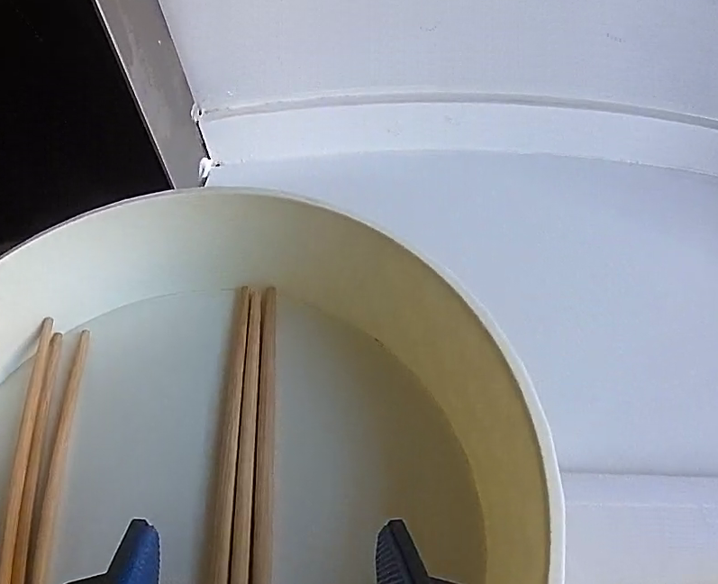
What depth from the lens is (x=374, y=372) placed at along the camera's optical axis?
0.759ft

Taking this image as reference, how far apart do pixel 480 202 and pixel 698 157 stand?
0.192 metres

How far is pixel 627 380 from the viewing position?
0.245m

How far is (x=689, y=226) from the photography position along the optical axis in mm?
322

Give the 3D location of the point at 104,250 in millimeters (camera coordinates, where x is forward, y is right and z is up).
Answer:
(248, -121, 24)

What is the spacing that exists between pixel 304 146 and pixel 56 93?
0.573 feet

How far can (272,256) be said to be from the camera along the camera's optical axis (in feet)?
0.815

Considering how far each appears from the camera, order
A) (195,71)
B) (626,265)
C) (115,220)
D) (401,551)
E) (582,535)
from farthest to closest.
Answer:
1. (195,71)
2. (626,265)
3. (115,220)
4. (582,535)
5. (401,551)

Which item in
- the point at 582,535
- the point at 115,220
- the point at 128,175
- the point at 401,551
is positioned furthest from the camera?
the point at 128,175

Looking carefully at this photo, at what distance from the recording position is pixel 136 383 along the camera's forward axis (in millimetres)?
237

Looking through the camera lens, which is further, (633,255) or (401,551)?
(633,255)

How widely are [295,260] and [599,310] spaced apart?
160mm

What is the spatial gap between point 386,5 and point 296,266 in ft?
0.640

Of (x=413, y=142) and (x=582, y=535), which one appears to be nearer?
(x=582, y=535)

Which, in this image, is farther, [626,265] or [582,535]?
[626,265]

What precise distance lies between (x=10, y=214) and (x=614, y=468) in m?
0.403

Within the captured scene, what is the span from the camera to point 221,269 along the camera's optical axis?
260mm

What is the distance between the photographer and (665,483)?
0.656 ft

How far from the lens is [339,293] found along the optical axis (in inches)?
9.52

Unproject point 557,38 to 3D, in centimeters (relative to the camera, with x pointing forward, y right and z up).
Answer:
(32.6, 13.5, 17.3)

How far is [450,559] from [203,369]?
13.4 cm

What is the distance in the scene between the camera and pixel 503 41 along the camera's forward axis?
0.333 metres

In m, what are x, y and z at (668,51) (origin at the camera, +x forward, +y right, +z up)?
(0.317, 0.218, 0.177)
